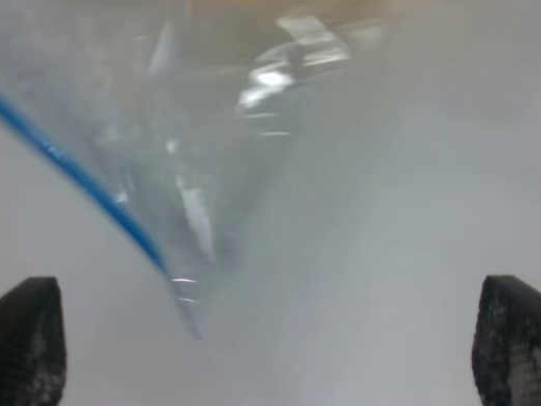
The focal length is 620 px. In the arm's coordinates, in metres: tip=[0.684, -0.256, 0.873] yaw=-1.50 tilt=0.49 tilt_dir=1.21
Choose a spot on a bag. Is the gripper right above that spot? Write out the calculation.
Bag: pixel (229, 118)
Spot straight below the gripper: (417, 176)
Error right in the picture ≈ -0.092 m
Error up in the picture ≈ 0.017 m
Picture right, in the arm's axes = (cos(yaw), sin(yaw)) = (cos(-1.50), sin(-1.50)) = (0.071, -0.997)
Picture up, in the arm's axes = (-sin(yaw), cos(yaw)) = (0.997, 0.071)
Move = error right × picture right + error up × picture up = -0.092 × (0.071, -0.997) + 0.017 × (0.997, 0.071) = (0.010, 0.093) m
New position = tip + move = (0.684, -0.256) + (0.010, 0.093) = (0.694, -0.163) m
Length of the move = √(0.010² + 0.093²) = 0.094 m
Lined up (within 0.02 m)? 0.094 ≥ 0.02, so no
